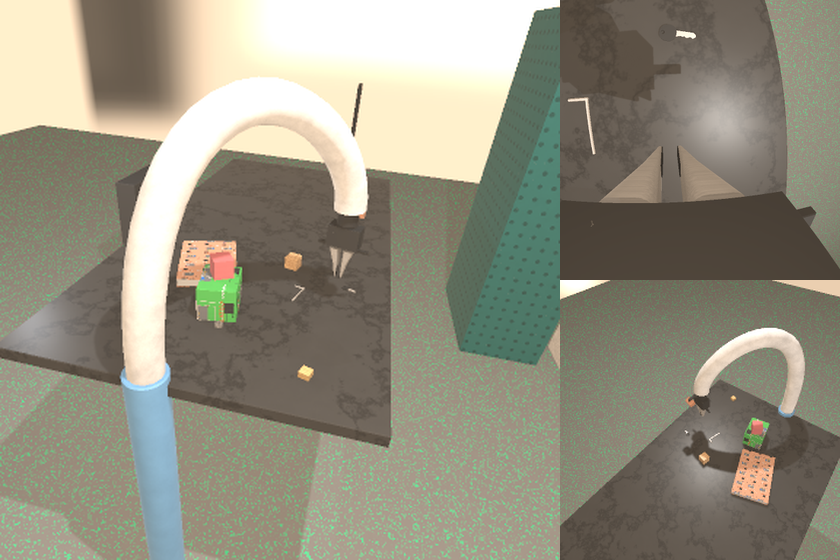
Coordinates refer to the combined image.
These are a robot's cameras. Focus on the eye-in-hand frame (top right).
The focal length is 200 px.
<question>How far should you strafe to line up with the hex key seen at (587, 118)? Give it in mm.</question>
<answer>96 millimetres to the left</answer>
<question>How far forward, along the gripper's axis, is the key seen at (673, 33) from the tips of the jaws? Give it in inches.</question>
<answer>about 3.2 inches</answer>
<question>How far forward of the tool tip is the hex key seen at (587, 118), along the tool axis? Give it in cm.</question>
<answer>about 8.3 centimetres</answer>
